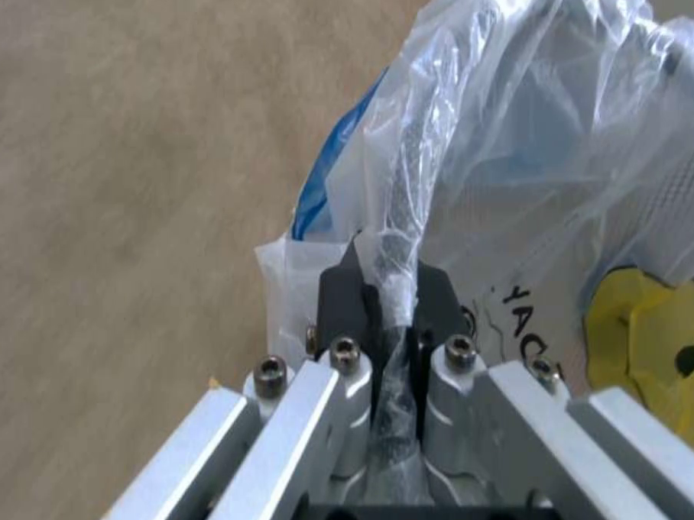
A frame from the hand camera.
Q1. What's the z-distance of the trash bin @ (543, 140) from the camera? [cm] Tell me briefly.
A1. About 18.7 centimetres.

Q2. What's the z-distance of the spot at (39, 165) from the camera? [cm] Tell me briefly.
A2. About 43.3 centimetres.

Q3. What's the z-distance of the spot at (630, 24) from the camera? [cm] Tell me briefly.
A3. About 17.1 centimetres.

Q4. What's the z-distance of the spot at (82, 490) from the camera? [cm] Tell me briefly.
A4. About 36.2 centimetres.

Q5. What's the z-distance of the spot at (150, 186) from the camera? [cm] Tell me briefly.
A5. About 49.5 centimetres.

